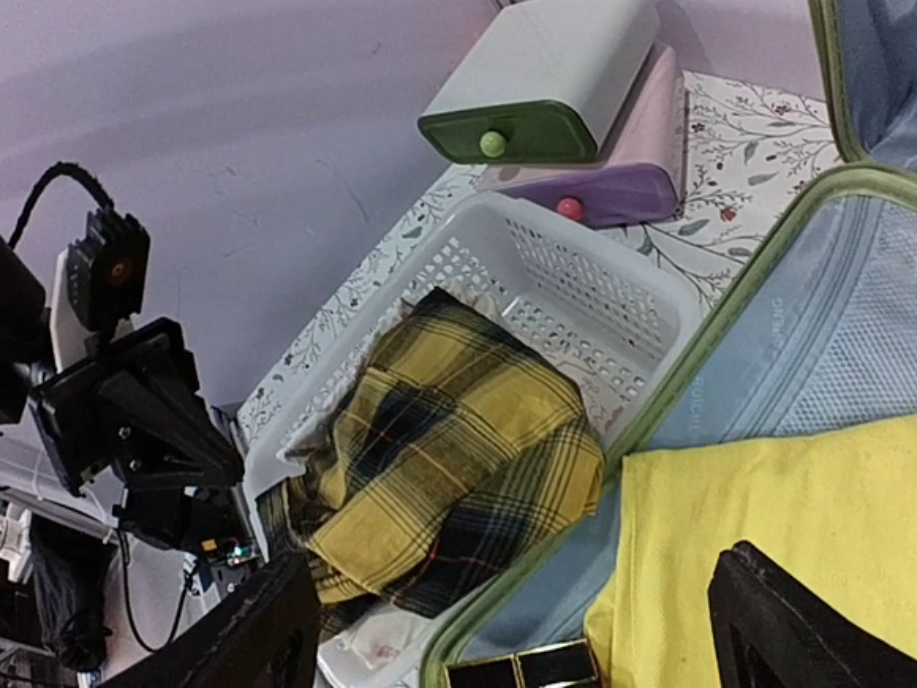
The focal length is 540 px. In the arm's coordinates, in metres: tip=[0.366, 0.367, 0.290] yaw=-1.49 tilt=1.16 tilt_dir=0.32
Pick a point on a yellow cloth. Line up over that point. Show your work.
Yellow cloth: pixel (886, 514)
Going straight down, the gripper lands at: (698, 615)
Gap right in the picture ≈ 0.102 m
Gap up in the picture ≈ 0.027 m
Picture right, in the arm's axes = (cos(yaw), sin(yaw)) = (cos(-1.49), sin(-1.49)) = (0.081, -0.997)
Picture up, in the arm's axes = (-sin(yaw), cos(yaw)) = (0.997, 0.081)
Move = gap right × picture right + gap up × picture up = 0.102 × (0.081, -0.997) + 0.027 × (0.997, 0.081) = (0.035, -0.100) m
New position = tip + move = (0.366, 0.367) + (0.035, -0.100) = (0.401, 0.267) m
Distance to move = √(0.035² + (-0.100)²) = 0.106 m
Lined up already (within 0.02 m)? 0.106 ≥ 0.02, so no
